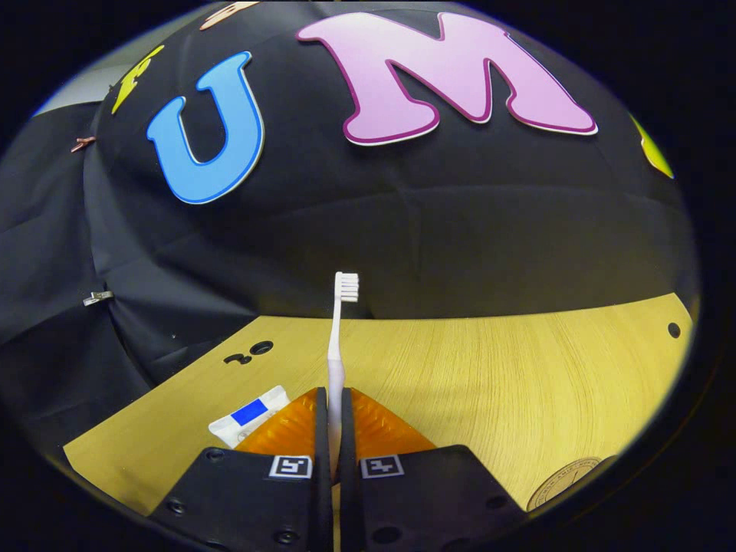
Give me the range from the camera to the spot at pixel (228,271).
approx. 491 mm
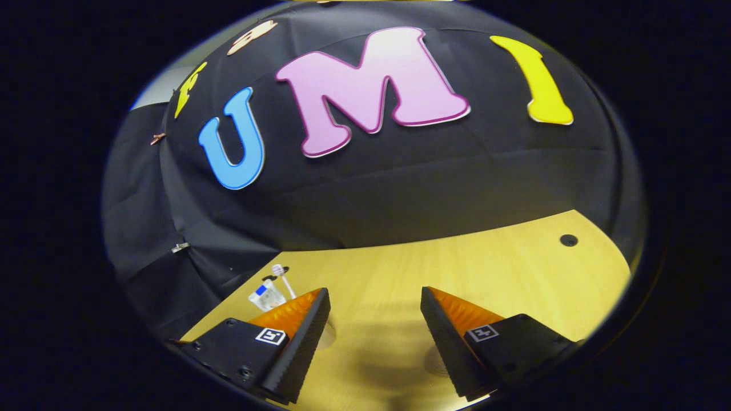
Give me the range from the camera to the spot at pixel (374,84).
approx. 277 mm
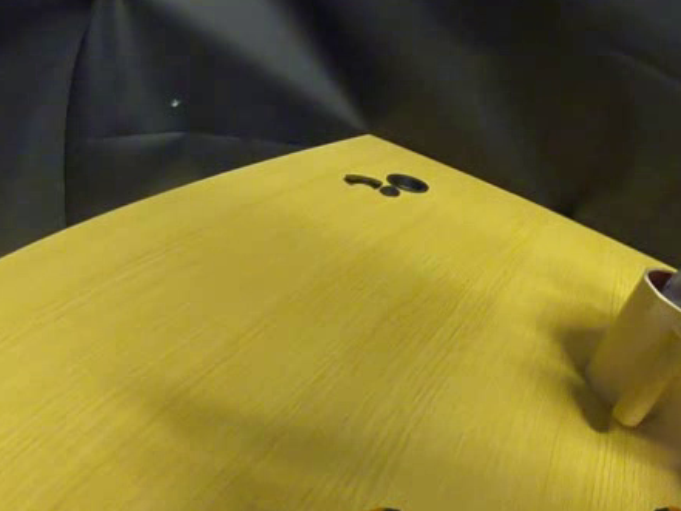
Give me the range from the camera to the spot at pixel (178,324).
approx. 292 mm
